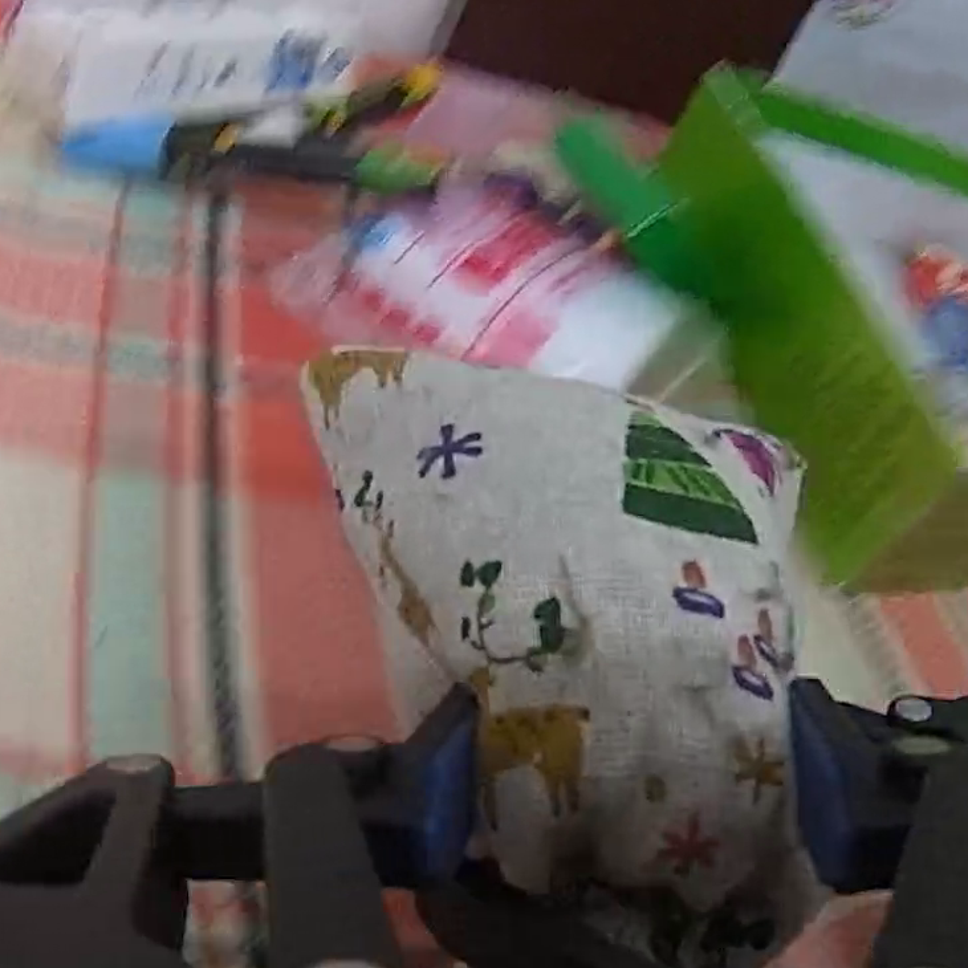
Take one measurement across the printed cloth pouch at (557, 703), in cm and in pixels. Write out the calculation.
True size ≈ 7.9 cm
Edges: (552, 380), (560, 894)
Apparent size = √((560 - 552)² + (894 - 380)²) = 514 px
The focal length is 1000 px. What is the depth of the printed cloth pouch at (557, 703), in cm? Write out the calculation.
Depth = focal length · true size / apparent size = 1000 · 7.9 / 514 = 15.4 cm
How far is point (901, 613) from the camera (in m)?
0.319
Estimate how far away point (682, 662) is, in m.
0.132
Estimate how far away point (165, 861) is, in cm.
8.0
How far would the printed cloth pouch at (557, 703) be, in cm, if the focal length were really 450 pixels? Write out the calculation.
Depth = focal length · true size / apparent size = 450 · 7.9 / 514 = 6.9 cm
